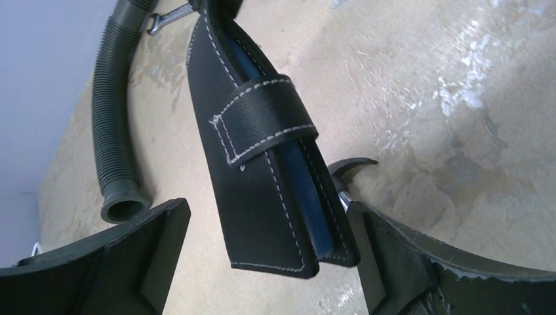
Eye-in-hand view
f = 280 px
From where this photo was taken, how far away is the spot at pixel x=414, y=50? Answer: 189 millimetres.
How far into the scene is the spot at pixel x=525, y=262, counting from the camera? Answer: 142 millimetres.
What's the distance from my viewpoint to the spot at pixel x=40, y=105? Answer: 594 millimetres.
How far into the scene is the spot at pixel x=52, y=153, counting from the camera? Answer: 682 millimetres.
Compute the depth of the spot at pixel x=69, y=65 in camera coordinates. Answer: 567 millimetres.
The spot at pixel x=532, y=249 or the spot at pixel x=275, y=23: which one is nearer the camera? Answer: The spot at pixel x=532, y=249.
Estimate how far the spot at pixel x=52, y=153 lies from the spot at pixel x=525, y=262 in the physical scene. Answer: 876 millimetres.
